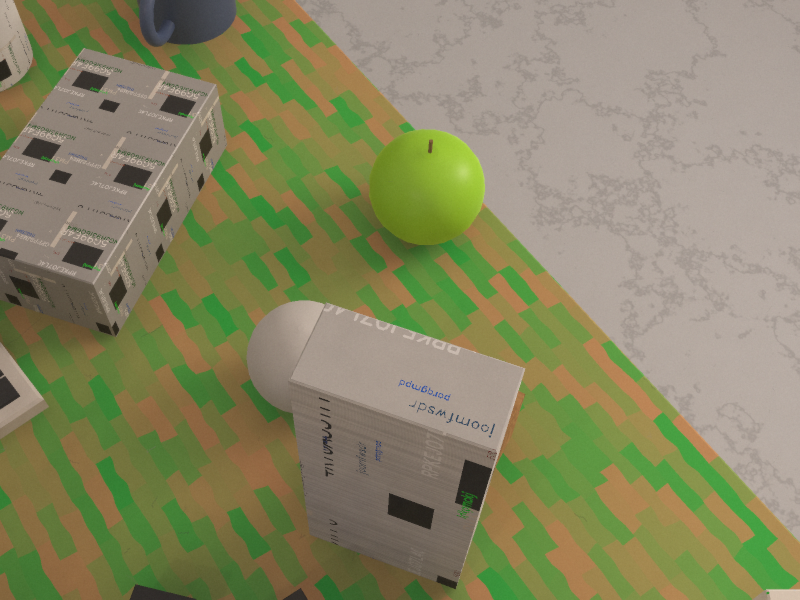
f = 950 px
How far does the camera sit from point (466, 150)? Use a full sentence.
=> The distance between the camera and point (466, 150) comes out to 609 mm.
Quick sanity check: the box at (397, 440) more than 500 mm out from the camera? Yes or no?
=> no
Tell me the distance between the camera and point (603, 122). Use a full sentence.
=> Point (603, 122) appears at a camera distance of 1765 mm.
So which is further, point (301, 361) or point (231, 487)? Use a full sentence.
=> Ranking point (301, 361) and point (231, 487) by depth, the farther comes out as point (231, 487).
